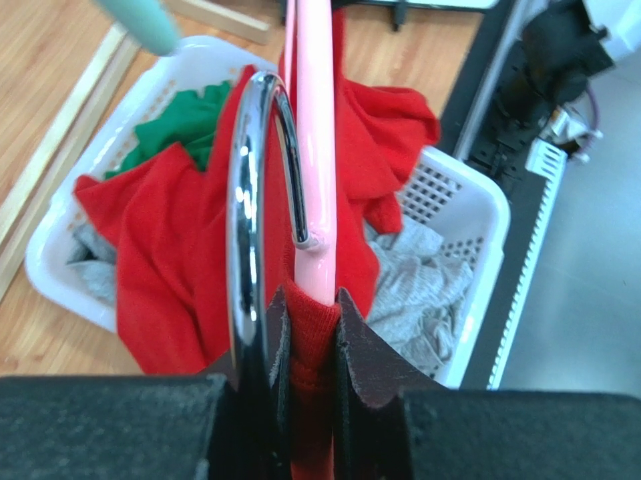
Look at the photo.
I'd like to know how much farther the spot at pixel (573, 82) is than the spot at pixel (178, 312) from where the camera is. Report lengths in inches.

5.1

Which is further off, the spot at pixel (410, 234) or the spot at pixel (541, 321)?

spot at pixel (541, 321)

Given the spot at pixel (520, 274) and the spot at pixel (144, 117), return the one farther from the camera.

spot at pixel (520, 274)

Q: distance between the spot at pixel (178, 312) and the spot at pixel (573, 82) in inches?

16.9

